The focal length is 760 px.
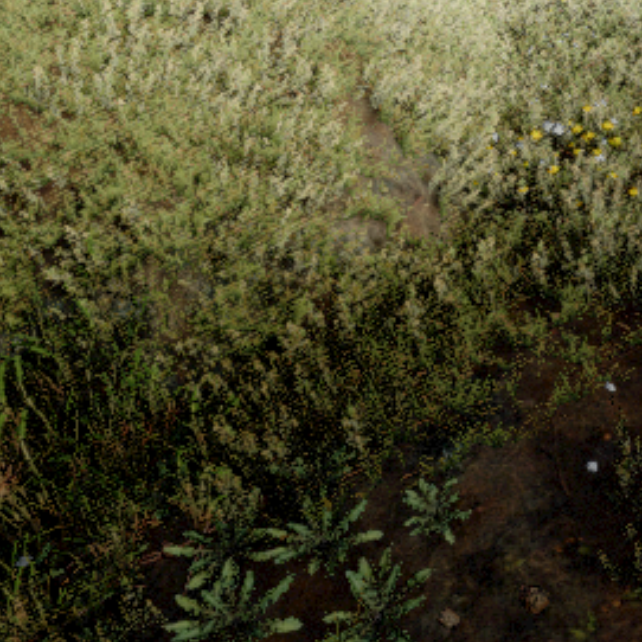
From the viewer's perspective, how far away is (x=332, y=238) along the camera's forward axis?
2851 mm

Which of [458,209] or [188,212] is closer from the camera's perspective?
[188,212]

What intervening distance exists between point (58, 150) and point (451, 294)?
1505mm

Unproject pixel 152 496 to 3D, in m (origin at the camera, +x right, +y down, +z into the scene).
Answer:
(-0.52, 0.56, 2.40)

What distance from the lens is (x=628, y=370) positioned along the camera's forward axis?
89.9 inches

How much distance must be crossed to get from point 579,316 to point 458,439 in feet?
2.62

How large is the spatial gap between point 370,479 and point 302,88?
1.71 m

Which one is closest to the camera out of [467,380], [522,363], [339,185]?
[467,380]

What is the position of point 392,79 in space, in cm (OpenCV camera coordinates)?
(34, -108, 354)

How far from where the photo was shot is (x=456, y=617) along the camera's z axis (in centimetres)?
178

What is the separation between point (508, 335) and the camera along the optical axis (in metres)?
2.59

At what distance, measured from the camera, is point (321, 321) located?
276 cm

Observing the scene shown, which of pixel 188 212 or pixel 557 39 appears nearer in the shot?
pixel 188 212

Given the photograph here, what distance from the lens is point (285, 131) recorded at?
3007mm

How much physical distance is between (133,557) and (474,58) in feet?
11.1

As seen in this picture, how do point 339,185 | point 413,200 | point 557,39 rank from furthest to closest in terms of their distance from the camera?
1. point 557,39
2. point 413,200
3. point 339,185

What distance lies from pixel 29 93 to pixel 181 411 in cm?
129

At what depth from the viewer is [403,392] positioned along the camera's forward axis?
240 cm

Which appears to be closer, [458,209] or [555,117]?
[458,209]

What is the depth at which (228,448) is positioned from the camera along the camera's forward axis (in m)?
2.33

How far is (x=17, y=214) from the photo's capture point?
2.85 metres

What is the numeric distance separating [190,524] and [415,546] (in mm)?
721

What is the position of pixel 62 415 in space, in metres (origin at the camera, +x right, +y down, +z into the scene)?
(-0.88, 0.34, 2.68)
